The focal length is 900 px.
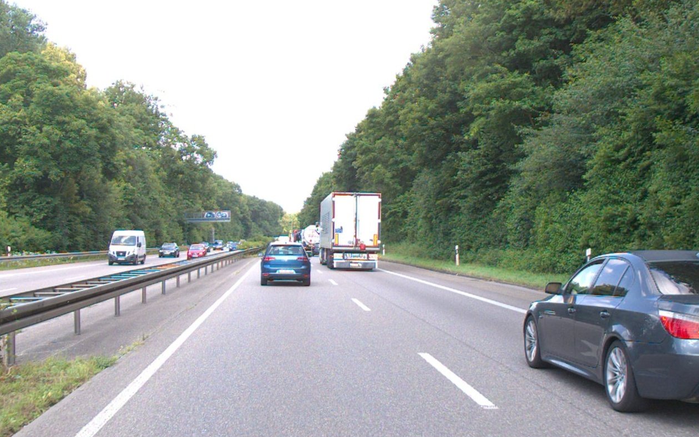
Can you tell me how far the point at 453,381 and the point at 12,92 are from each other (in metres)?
68.2

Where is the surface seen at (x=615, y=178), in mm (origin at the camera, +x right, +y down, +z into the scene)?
(9073, -1280, 31283)

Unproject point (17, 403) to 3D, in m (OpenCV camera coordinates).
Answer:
(-2.89, 1.54, 7.66)

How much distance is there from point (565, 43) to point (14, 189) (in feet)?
145

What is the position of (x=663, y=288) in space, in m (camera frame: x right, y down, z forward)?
(2.92, 0.62, 8.53)

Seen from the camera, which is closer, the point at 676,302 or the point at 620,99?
the point at 676,302

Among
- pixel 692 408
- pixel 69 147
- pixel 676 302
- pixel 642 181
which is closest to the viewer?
pixel 692 408

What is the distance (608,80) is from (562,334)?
2379 centimetres

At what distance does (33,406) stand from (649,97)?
25967 mm

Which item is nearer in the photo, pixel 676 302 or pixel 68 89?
pixel 676 302

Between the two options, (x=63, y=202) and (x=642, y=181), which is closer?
(x=642, y=181)

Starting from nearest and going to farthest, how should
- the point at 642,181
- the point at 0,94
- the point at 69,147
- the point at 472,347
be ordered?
the point at 472,347 < the point at 642,181 < the point at 69,147 < the point at 0,94

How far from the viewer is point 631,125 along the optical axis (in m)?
31.0

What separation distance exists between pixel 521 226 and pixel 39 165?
130ft

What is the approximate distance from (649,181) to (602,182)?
213 cm

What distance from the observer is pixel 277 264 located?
29587 mm

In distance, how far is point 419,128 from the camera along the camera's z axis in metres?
57.8

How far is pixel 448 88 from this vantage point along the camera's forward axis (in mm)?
56906

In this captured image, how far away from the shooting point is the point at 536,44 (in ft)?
149

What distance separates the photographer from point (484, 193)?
5077 cm

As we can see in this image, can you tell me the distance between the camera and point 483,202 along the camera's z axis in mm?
53698

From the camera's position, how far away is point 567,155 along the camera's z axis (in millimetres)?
34856

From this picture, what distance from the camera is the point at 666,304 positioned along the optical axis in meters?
7.79
